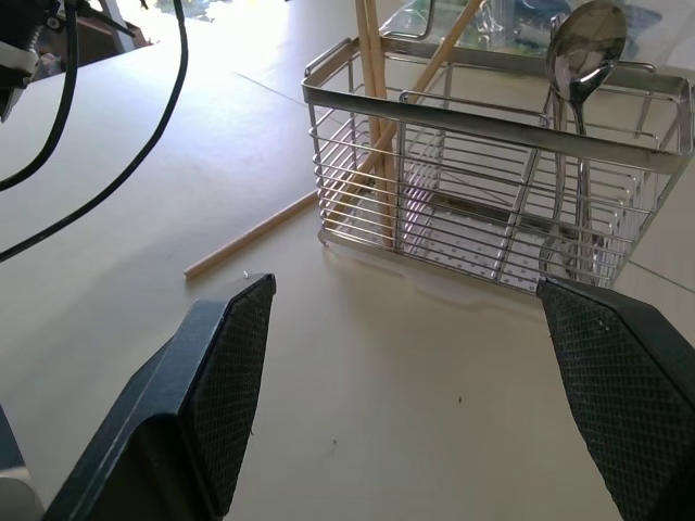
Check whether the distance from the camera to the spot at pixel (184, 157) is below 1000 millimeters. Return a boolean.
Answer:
true
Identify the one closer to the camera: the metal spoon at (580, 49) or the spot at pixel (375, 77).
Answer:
the metal spoon at (580, 49)
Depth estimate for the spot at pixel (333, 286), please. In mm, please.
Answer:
about 324 millimeters
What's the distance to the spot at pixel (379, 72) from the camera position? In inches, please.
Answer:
about 11.5 inches
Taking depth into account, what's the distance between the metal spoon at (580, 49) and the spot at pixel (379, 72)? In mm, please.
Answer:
about 123 millimeters
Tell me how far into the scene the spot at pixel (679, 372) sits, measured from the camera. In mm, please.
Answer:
about 60 millimeters
